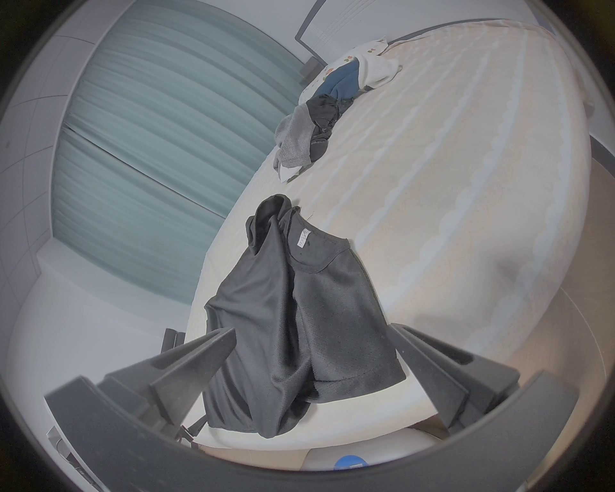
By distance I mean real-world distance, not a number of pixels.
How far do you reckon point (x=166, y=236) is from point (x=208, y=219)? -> 0.57 meters
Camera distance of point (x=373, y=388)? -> 0.10 meters
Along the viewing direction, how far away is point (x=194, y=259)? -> 1.81 meters
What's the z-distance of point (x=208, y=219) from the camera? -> 1.60 meters
